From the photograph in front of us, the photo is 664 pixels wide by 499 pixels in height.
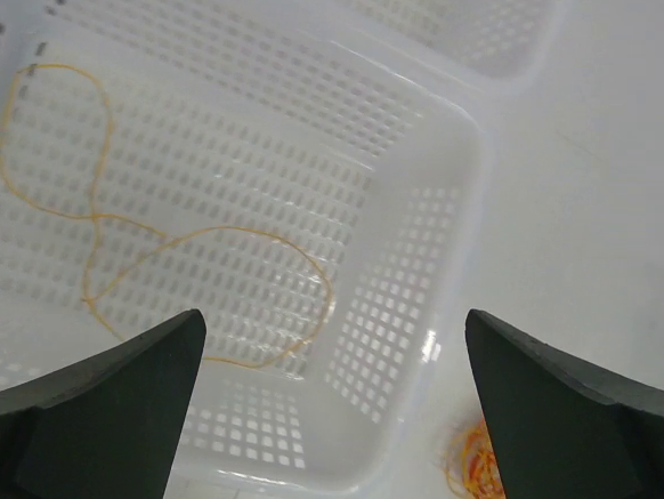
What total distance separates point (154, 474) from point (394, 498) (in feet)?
1.122

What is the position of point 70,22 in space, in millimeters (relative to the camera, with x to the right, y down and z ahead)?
(-179, -155, 312)

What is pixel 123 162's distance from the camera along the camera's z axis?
32.7 cm

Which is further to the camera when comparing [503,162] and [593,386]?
[503,162]

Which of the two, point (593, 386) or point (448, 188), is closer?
point (593, 386)

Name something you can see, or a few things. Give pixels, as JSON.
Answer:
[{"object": "yellow-orange strand", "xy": [96, 219]}]

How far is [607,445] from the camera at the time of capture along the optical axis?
69 mm

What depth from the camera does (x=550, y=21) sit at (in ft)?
0.950

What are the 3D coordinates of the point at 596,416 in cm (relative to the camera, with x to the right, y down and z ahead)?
(4.4, 2.8, 7.2)

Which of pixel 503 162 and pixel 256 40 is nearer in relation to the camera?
pixel 256 40

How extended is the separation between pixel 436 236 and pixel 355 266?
0.086m

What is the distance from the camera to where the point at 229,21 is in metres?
0.269

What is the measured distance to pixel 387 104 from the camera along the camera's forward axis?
0.295 meters

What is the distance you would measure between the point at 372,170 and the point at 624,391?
303 mm

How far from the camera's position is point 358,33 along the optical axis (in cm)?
26.0

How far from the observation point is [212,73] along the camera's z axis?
32.6 cm

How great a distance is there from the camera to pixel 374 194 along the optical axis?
14.33 inches

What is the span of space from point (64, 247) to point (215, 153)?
0.415 ft
